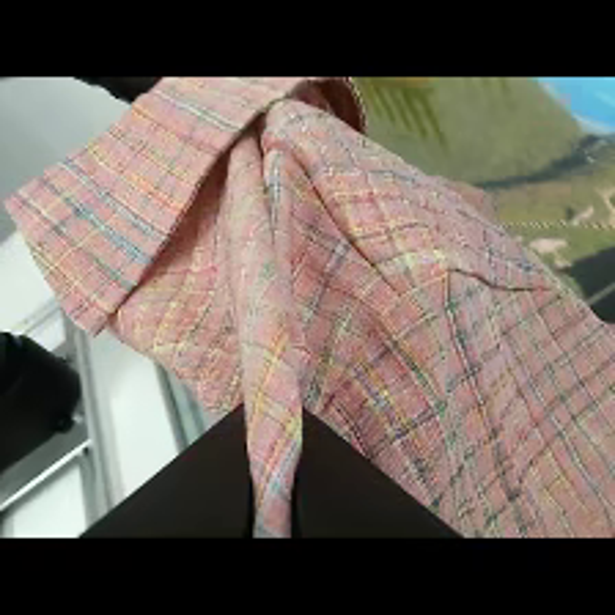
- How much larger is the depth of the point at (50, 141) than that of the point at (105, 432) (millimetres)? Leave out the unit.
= 404
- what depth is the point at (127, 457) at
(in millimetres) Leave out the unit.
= 611
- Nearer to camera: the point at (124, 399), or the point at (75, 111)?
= point at (124, 399)
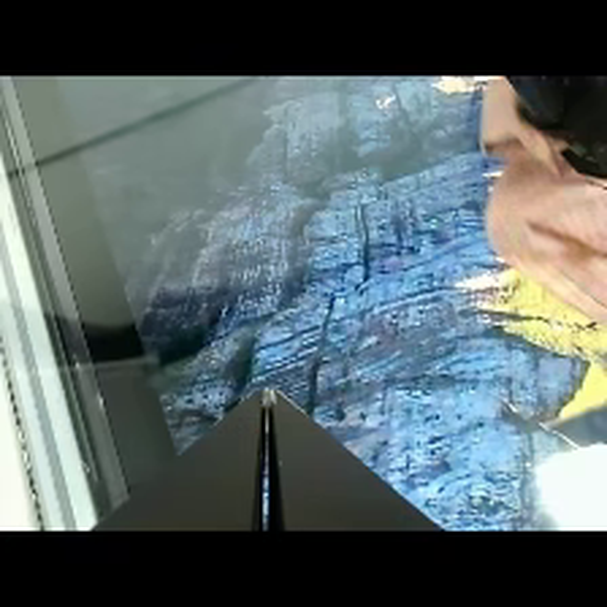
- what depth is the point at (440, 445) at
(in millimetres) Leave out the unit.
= 424
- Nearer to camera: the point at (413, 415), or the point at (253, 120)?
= point at (413, 415)
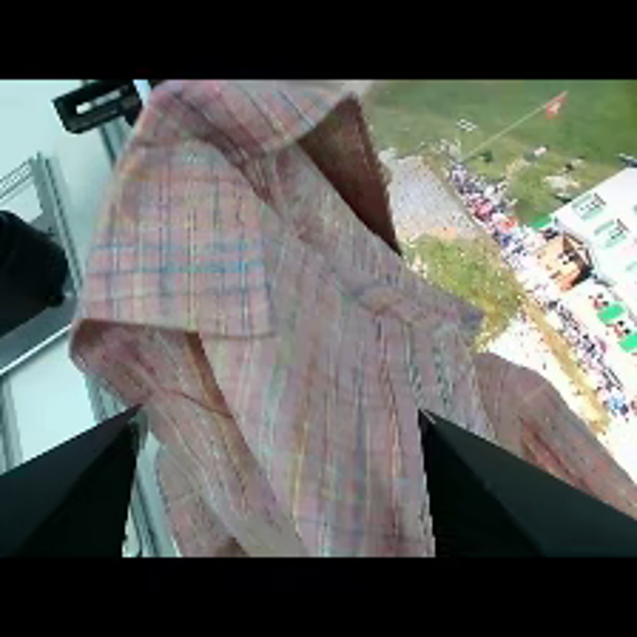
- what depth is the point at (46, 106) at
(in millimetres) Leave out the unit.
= 908
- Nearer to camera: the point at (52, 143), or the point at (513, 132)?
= point at (513, 132)
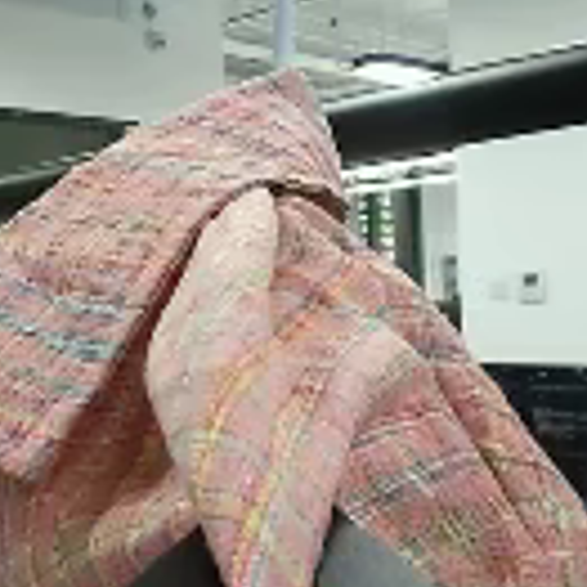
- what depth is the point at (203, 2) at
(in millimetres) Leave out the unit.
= 5185
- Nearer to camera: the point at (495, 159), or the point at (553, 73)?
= point at (553, 73)
